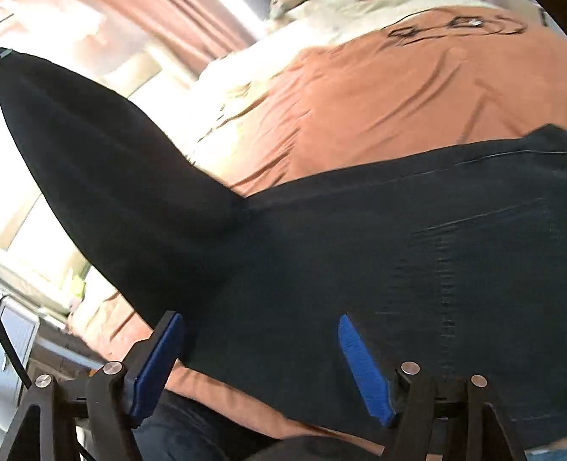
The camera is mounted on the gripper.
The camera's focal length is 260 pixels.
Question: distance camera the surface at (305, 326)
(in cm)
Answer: roughly 24.5 cm

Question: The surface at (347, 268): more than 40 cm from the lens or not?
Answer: no

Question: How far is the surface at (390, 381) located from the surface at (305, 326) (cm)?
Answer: roughly 18.6 cm

